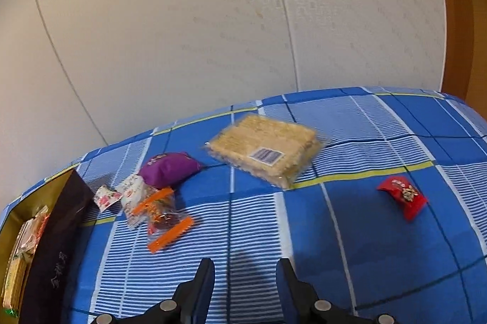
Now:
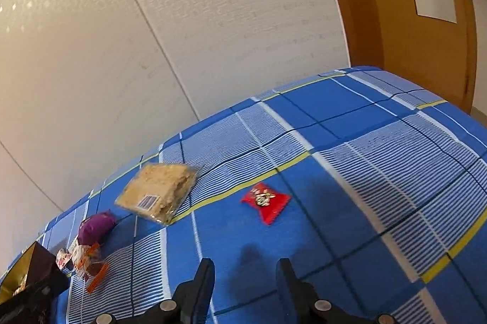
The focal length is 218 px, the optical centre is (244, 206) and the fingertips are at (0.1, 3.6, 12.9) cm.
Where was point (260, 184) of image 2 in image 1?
[400, 178]
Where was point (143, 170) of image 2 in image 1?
[247, 119]
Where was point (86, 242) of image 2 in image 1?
[155, 183]
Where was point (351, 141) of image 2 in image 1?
[460, 166]
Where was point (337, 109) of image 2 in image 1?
[445, 131]
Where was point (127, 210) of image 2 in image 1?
[220, 158]
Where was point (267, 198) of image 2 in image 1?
[412, 194]
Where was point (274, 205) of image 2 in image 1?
[414, 204]
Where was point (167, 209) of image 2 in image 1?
[291, 171]
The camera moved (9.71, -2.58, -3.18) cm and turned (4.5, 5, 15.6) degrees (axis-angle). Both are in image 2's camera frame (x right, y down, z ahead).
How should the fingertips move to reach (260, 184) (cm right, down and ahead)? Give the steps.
Same point in image 1: (400, 178)
Lens distortion: too large to triangulate
Depth by eye ≈ 19.5 cm
Right of the camera = (x - centre x) × depth / focal length = (260 - 244) × 19.5 / 218 = 1.4 cm
Down from the camera = (y - centre y) × depth / focal length = (184 - 206) × 19.5 / 218 = -2.0 cm
Offset = (right, down, depth) - fingertips = (1.4, -2.0, 19.5) - (0.1, 3.6, 12.9) = (1.3, -5.6, 6.6) cm
Between the fingers? no
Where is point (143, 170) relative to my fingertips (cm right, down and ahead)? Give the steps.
Same point in image 1: (247, 119)
Lens distortion: too large to triangulate
Depth by eye ≈ 27.5 cm
Right of the camera ≈ -13.9 cm
Down from the camera ≈ -4.9 cm
Offset = (right, down, depth) - fingertips = (-13.9, -4.9, 27.5) - (0.1, 3.6, 12.9) = (-14.0, -8.5, 14.6) cm
Between the fingers? no
